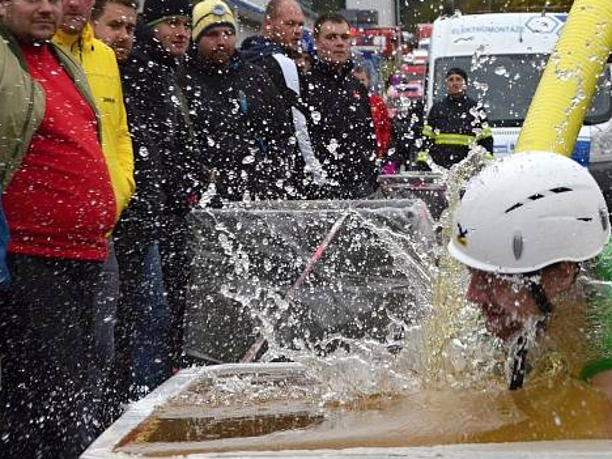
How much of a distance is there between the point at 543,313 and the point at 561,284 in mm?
81

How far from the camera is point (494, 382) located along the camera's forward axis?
3043 mm

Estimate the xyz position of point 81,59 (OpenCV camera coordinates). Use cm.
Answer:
(-103, -79, 561)

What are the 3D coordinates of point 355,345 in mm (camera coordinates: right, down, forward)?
(158, 375, 3840)

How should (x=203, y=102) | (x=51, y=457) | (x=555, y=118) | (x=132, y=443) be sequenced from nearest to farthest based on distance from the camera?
(x=132, y=443), (x=555, y=118), (x=51, y=457), (x=203, y=102)

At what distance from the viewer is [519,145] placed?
13.9ft

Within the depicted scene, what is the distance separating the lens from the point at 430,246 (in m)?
6.06

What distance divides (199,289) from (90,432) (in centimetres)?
144

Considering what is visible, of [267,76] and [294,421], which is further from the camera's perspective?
[267,76]

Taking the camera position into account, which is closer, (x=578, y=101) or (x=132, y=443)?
(x=132, y=443)

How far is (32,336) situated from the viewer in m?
4.77

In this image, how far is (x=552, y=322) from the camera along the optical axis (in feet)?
9.29

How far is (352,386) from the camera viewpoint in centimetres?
321

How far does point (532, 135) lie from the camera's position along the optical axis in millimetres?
4134

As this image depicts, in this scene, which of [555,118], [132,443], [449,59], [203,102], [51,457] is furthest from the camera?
[449,59]

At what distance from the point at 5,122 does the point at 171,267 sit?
6.82ft

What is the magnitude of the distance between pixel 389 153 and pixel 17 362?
9015 millimetres

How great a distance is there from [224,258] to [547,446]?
14.4 ft

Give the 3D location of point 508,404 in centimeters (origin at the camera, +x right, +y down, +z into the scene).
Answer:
(48, 42, 283)

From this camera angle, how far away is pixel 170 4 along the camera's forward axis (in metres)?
6.57

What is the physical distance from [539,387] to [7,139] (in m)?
2.57

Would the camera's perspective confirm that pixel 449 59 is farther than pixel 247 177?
Yes

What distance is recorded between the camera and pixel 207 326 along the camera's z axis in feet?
21.9
